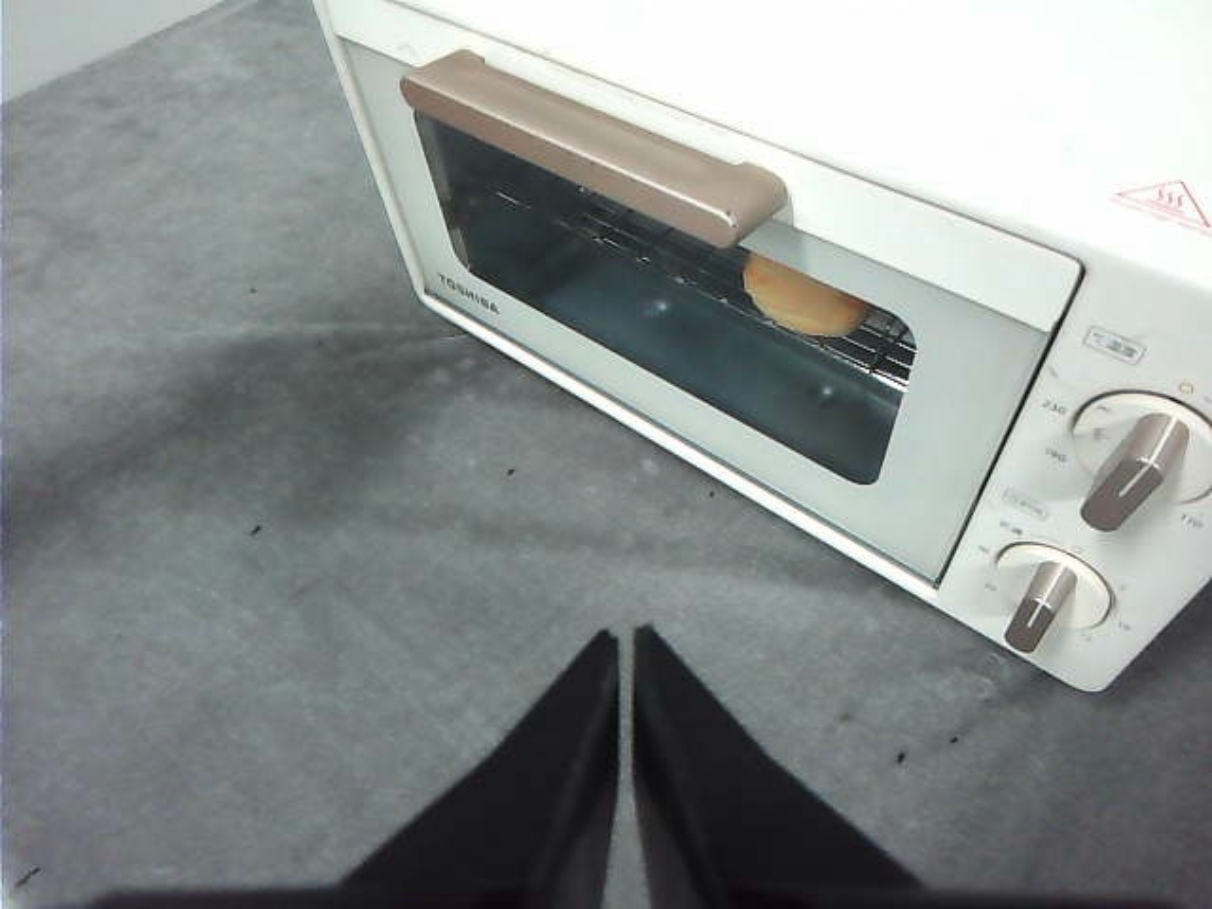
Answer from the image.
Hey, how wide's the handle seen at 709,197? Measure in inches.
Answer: I'd say 0.9 inches.
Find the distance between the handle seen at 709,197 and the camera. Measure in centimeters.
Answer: 23.1 centimeters.
